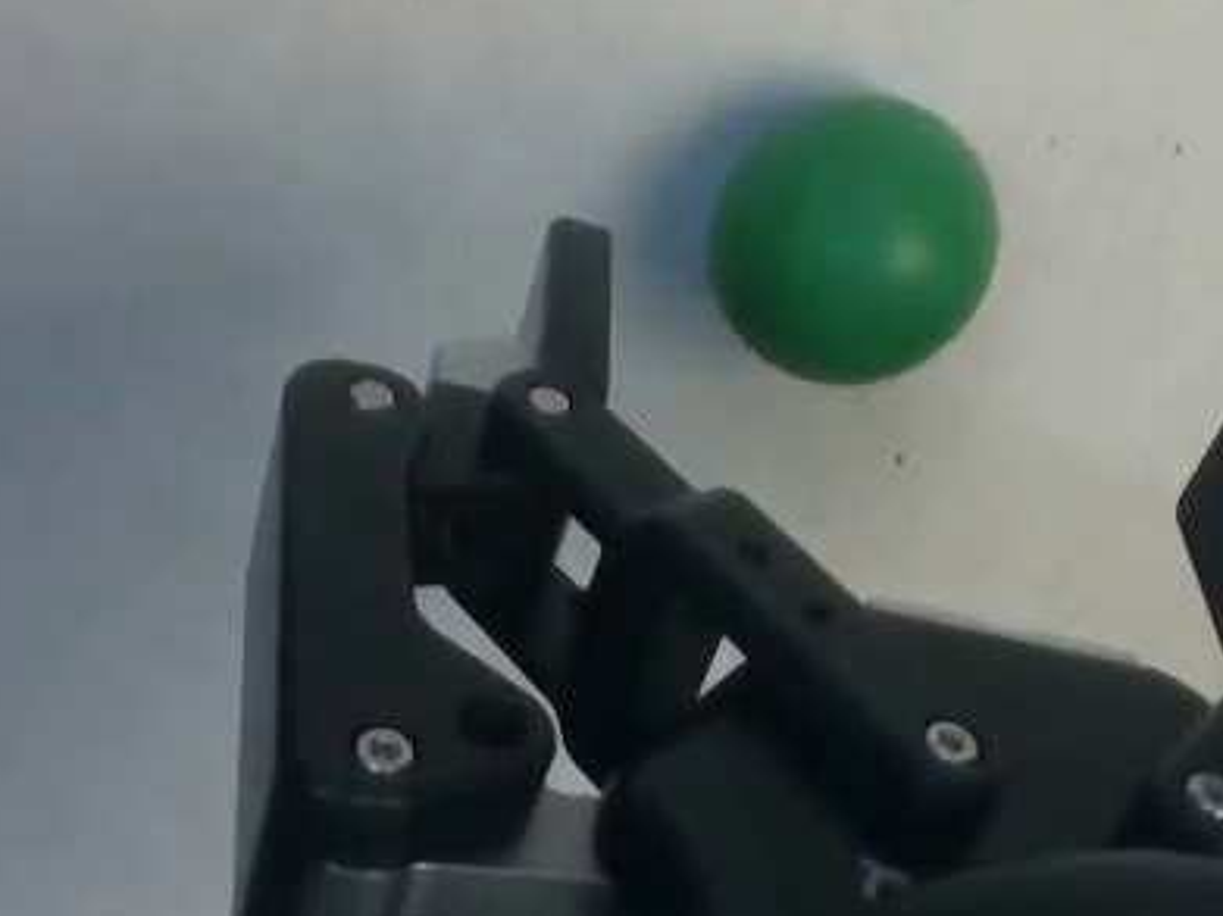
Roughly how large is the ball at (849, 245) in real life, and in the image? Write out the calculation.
True span ≈ 4.3 cm
Opposite edges: (751, 344), (959, 136)
Span in pixels = √((959 − 751)² + (344 − 136)²) = 294 px
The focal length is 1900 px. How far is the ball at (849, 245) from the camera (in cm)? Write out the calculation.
Depth = focal length × true span / span in pixels = 1900 × 4.3 / 294 = 27.8 cm
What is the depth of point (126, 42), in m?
0.289
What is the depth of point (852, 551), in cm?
36.0
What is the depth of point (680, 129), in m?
0.304
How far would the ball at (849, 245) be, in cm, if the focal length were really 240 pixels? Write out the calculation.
Depth = focal length × true span / span in pixels = 240 × 4.3 / 294 = 3.5 cm
